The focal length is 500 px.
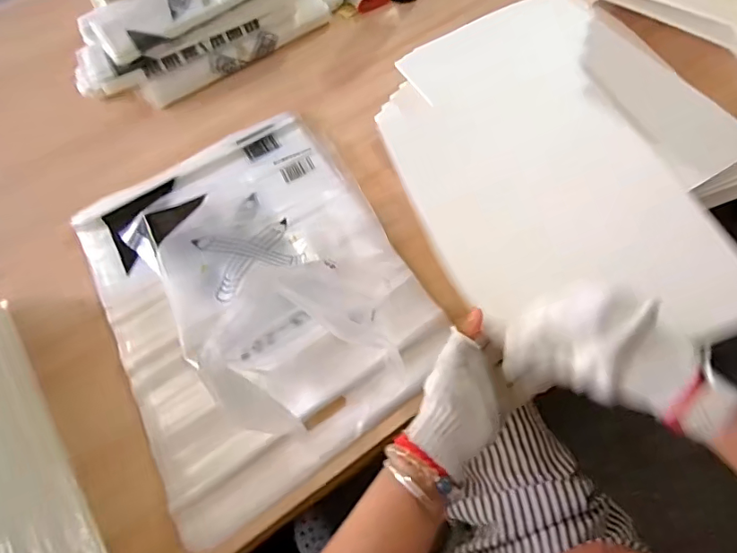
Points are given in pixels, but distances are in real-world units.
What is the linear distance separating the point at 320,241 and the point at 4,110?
2.229ft

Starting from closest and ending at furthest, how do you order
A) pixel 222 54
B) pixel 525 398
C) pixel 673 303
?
pixel 525 398 < pixel 673 303 < pixel 222 54

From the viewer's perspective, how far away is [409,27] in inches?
35.73

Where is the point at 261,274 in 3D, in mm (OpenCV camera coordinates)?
(-123, -5, 630)

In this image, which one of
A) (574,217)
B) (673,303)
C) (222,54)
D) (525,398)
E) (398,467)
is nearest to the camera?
(398,467)

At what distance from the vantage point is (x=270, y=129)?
2.605ft

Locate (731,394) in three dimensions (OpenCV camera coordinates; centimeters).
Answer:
(24.4, 8.0, 31.2)

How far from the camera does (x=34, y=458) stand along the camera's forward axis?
55.4 cm

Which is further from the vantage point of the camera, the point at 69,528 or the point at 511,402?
the point at 69,528

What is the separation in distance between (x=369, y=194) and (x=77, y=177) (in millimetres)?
621

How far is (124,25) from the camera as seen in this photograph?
2.644 ft

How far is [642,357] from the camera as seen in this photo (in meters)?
0.349

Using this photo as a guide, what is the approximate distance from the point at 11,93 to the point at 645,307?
1.070 meters

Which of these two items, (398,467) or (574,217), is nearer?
(398,467)

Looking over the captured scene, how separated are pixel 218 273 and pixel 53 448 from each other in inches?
9.30

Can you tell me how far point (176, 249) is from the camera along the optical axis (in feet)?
2.310

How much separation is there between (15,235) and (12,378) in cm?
34.6

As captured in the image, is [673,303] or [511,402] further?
[673,303]

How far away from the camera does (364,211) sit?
0.686m

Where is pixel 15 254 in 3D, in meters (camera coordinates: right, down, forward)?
(-0.539, -0.041, 0.872)

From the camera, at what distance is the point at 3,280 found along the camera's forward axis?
0.821 metres

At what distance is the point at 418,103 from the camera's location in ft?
2.298

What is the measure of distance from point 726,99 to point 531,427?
59.8 centimetres
